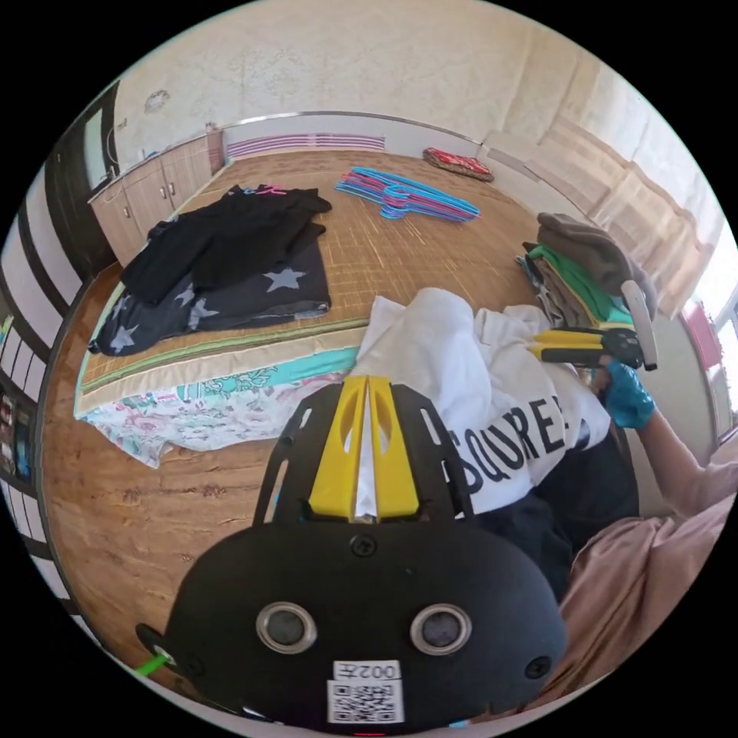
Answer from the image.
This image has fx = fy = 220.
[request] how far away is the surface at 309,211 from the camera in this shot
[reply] 484 mm
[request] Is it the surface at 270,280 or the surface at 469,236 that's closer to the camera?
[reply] the surface at 270,280
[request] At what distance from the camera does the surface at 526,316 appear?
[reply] 392 mm
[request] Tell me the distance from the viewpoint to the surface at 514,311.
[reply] 393 mm
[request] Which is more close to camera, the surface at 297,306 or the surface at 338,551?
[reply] the surface at 338,551
